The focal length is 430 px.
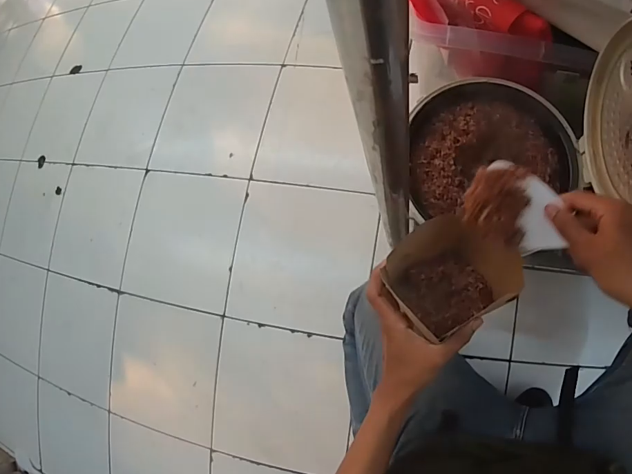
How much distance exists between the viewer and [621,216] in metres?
0.274

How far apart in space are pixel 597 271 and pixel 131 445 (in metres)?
1.052

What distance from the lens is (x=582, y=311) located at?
740 millimetres

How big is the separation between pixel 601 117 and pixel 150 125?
1024 millimetres

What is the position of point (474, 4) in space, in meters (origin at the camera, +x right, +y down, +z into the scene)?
(0.176, -0.287, 0.434)

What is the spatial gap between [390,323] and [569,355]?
1.801ft

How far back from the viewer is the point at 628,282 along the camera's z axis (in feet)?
0.871

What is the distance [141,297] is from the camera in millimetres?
959

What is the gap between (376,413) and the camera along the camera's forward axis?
0.440 meters

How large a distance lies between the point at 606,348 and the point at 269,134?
2.947 ft

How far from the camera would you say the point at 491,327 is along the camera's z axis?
2.531 ft

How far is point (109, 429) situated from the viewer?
35.94 inches

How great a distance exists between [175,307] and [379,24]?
89.3 cm

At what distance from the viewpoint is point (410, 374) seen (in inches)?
16.75

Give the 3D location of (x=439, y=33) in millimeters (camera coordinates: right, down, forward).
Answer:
(146, -266, 488)

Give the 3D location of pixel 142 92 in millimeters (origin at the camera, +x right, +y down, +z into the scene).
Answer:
(-513, -397, 1090)

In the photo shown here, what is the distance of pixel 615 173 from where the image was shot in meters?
0.416

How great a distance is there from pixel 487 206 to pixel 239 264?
0.655 m
